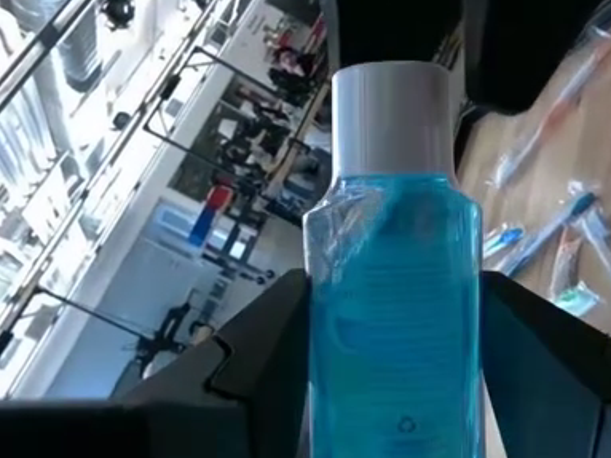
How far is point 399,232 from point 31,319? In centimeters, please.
Close to 453.3 centimeters.
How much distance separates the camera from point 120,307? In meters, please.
Roughly 4.206 meters.
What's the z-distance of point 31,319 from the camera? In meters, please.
That's 4.065 meters.
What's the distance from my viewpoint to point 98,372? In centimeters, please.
I'd say 407.8 centimeters.
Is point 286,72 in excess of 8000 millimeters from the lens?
no
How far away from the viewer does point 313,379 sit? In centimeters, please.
That's 10.1 centimeters.
